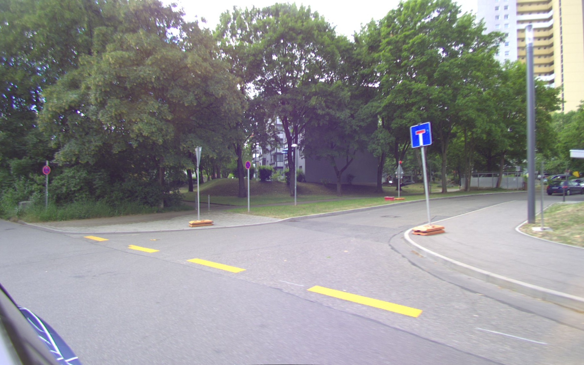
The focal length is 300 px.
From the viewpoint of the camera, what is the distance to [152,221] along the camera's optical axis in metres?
13.4

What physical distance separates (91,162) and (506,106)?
3706 centimetres

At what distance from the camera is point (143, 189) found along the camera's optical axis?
58.7ft

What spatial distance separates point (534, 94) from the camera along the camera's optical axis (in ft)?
30.4

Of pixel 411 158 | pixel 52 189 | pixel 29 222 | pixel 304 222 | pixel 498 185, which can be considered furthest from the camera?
pixel 411 158

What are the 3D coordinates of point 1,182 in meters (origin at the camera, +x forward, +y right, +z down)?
(17.39, -16.36, 0.09)

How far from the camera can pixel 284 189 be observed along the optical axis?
129 ft

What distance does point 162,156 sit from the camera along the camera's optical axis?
18609mm

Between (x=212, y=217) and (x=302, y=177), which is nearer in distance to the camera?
(x=212, y=217)

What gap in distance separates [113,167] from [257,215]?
35.5ft

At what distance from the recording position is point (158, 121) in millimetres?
14445

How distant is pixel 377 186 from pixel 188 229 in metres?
40.2

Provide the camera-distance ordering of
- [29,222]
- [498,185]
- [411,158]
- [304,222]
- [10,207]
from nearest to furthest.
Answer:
[304,222] < [29,222] < [10,207] < [498,185] < [411,158]

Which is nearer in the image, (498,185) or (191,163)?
(191,163)

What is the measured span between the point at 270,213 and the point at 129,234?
6.51 meters

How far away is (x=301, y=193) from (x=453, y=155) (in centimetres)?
2582

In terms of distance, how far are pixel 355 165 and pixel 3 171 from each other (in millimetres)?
38877

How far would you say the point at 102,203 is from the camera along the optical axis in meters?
17.2

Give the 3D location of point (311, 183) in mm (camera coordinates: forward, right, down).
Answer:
(42499, 3371, 331)

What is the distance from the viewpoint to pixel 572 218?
8.59 m

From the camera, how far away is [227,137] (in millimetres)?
22753

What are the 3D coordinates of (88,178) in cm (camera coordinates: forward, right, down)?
(1665, -1089, -17)

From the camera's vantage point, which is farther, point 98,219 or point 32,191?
point 32,191
